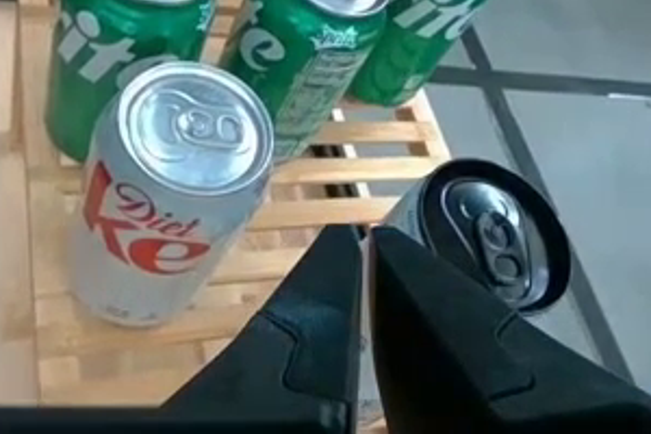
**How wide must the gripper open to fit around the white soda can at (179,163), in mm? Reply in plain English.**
Around 58 millimeters, I'd say.

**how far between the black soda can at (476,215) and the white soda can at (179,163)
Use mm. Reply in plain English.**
Roughly 96 millimeters.

